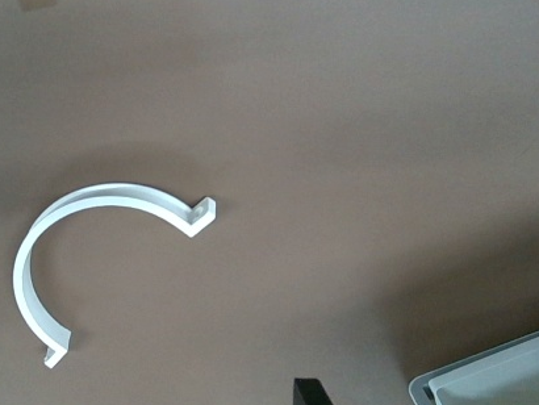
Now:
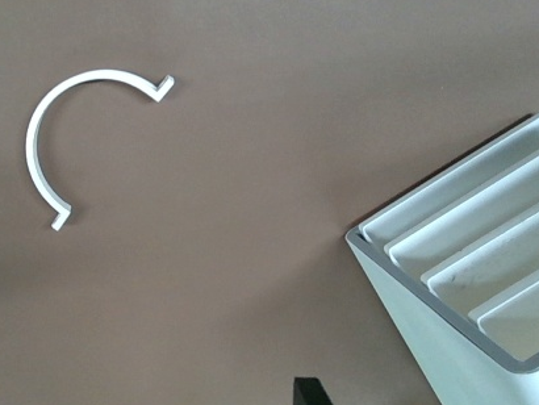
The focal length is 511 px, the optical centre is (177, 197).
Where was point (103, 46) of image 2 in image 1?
[123, 153]
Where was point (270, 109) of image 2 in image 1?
[340, 241]
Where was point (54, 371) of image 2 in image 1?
out of view
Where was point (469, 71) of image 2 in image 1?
out of view
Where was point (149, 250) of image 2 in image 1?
[164, 384]
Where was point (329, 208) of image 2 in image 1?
[395, 354]
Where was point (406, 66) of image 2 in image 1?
[536, 199]
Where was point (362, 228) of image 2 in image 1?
[434, 383]
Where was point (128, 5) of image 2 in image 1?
[161, 103]
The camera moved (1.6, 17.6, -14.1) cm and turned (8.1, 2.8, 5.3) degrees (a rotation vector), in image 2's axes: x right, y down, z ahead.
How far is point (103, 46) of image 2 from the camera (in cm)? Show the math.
In image 1: (123, 153)
Lens distortion: small
Corrected for the turn = (123, 153) rotated by (-8.1, -2.8, -5.3) degrees = (97, 232)
Shift in y = 232 - 46 = 186 px
Pixels from centre = 232 - 197 = 35 px
Depth = (focal length * move down - pixels from centre * move ahead) / shift = (511 * 17.6 - 35 * (-14.1)) / 186 = (8993.6 - (-493.5)) / 186 = 9487.1 / 186 = 51.0 cm
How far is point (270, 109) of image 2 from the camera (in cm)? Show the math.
In image 1: (340, 241)
Lens distortion: small
Corrected for the turn = (340, 241) rotated by (-8.1, -2.8, -5.3) degrees = (323, 300)
Shift in y = 300 - 109 = 191 px
Pixels from centre = 300 - 197 = 103 px
Depth = (focal length * move down - pixels from centre * move ahead) / shift = (511 * 17.6 - 103 * (-14.1)) / 191 = (8993.6 - (-1452.3)) / 191 = 10445.9 / 191 = 54.7 cm
